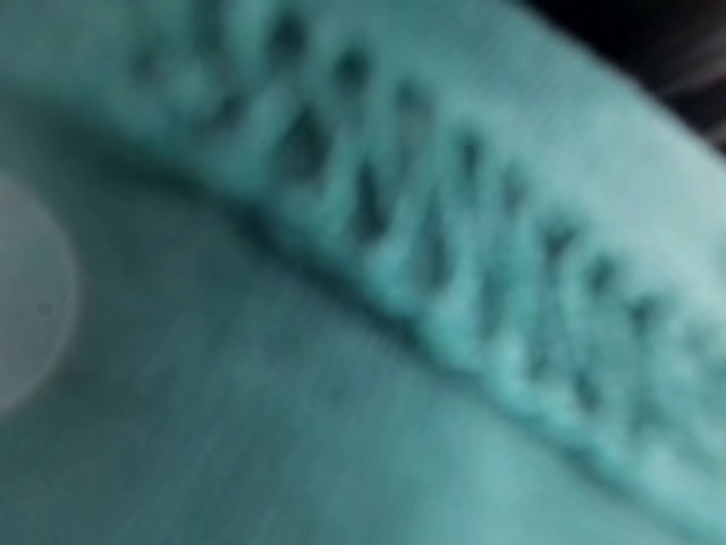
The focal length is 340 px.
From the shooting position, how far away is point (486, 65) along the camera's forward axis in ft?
0.36

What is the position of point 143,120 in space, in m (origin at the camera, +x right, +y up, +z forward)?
(-0.057, 0.040, 0.085)

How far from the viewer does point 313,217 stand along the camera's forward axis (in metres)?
0.10

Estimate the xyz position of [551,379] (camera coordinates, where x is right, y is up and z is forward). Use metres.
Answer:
(0.056, -0.030, 0.108)

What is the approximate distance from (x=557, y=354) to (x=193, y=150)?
121 mm

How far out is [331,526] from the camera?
0.09 meters

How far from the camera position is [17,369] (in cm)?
7.8

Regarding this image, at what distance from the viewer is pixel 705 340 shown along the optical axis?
0.365 ft

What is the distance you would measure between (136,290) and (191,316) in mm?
15

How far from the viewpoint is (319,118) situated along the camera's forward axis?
0.10 metres

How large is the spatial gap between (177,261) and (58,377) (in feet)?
0.12

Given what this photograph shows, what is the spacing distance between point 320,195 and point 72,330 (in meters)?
0.07

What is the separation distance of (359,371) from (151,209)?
2.86 inches

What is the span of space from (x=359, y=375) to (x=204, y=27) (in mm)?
102

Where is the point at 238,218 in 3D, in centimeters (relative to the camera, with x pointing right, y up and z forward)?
(-3.8, 1.8, 9.6)

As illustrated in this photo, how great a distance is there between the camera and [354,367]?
0.10 metres

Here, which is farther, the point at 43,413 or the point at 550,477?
the point at 550,477

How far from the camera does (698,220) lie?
0.12 m

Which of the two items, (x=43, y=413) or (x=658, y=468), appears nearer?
(x=43, y=413)

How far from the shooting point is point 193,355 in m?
0.09
